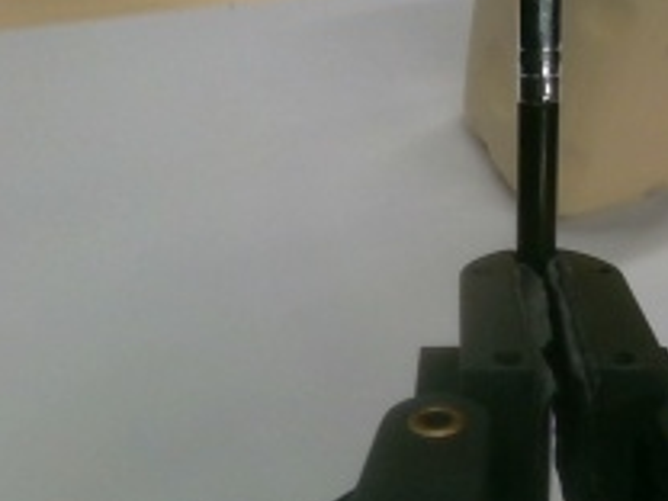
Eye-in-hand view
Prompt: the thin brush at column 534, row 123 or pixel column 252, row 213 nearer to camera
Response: thin brush at column 534, row 123

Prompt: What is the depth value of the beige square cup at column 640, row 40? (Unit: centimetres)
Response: 19.3

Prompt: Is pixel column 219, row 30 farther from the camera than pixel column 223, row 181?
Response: Yes.

